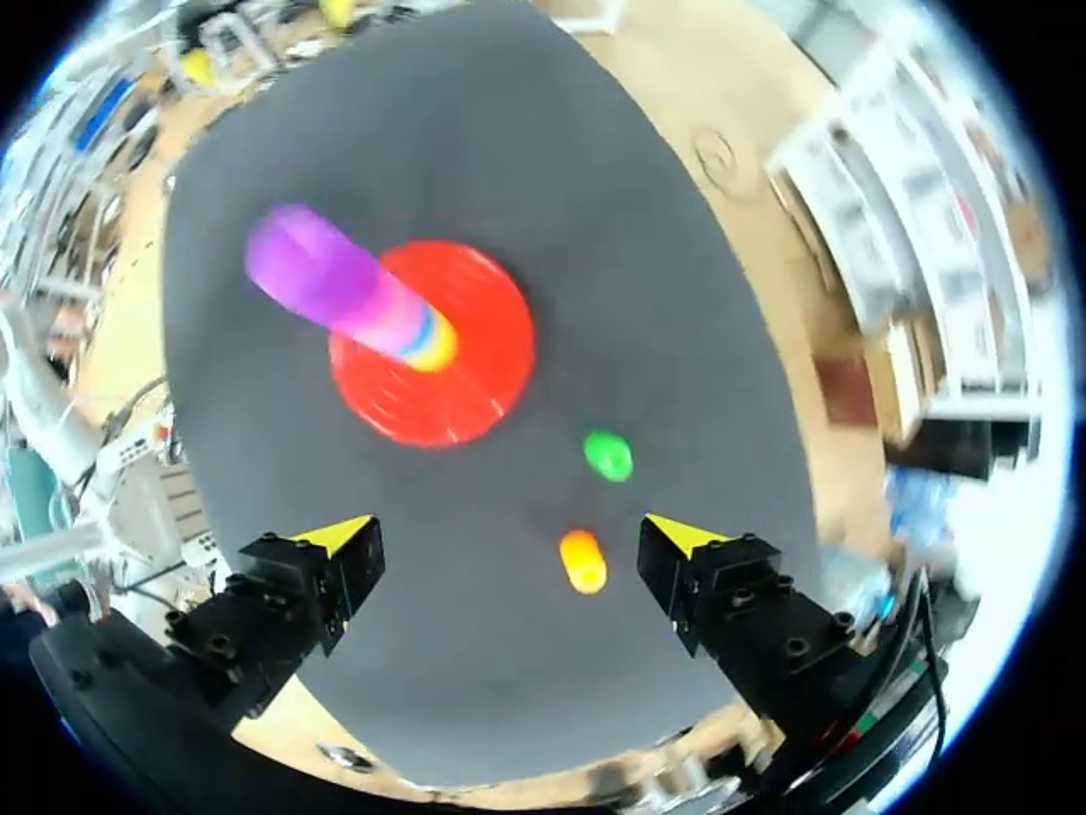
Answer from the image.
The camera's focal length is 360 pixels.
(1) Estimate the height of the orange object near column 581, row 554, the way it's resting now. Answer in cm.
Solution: Around 5.7 centimeters
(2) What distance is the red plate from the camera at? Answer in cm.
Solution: Around 27.7 centimeters
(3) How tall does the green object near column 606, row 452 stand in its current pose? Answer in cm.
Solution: Around 5.4 centimeters
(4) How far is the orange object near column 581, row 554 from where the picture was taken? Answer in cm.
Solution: Around 26.3 centimeters
